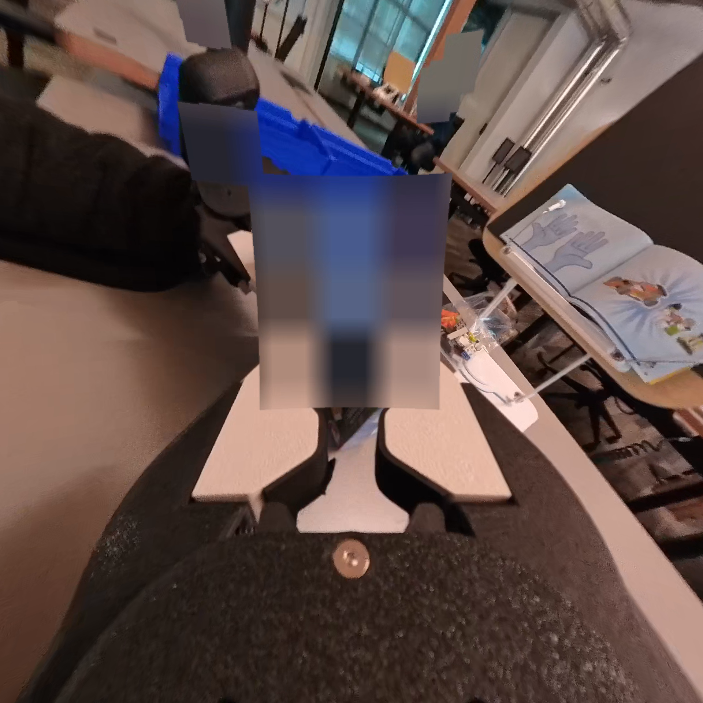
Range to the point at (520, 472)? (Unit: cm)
6.8 centimeters
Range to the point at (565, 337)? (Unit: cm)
312.9 centimeters
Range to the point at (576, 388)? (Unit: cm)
207.4 centimeters
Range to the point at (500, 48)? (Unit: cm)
430.5 centimeters
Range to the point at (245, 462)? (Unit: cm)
6.9 centimeters
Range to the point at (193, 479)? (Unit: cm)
6.6 centimeters
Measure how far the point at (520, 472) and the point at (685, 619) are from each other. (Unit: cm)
55.6 centimeters
